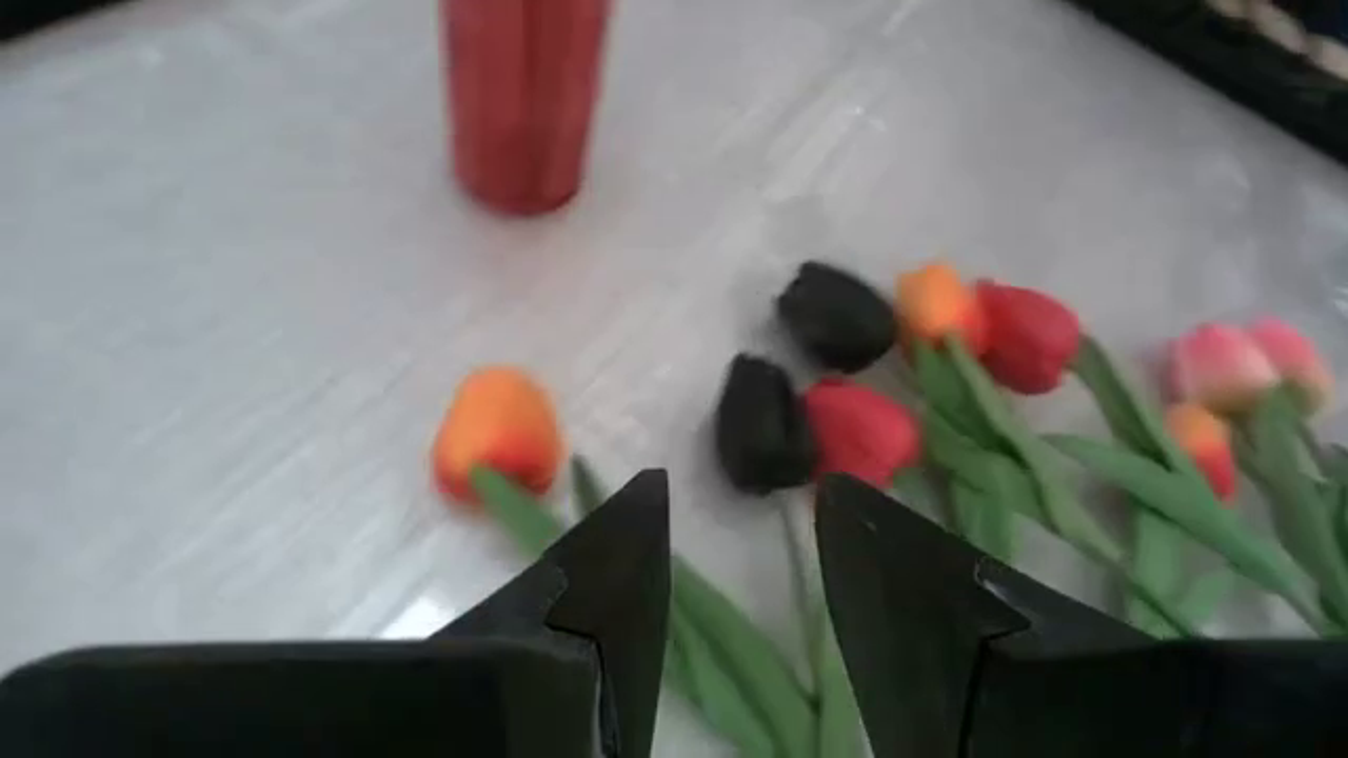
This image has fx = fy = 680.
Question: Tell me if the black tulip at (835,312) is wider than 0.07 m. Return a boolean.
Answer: False

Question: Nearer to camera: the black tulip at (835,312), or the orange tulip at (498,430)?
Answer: Should be the orange tulip.

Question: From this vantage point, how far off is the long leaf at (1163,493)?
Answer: About 24.7 cm.

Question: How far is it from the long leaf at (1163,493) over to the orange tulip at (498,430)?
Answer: My estimate is 23.6 cm.

